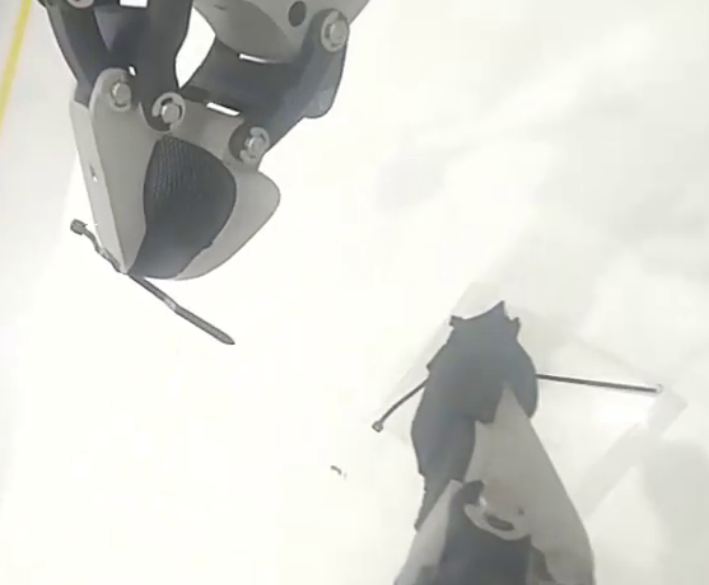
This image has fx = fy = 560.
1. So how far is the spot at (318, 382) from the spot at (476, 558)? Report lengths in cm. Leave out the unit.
32.2
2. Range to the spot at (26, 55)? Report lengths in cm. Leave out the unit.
199.4
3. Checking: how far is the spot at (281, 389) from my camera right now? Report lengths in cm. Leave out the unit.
41.2
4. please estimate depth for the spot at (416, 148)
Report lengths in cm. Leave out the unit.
41.2
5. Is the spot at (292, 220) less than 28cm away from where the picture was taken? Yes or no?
No
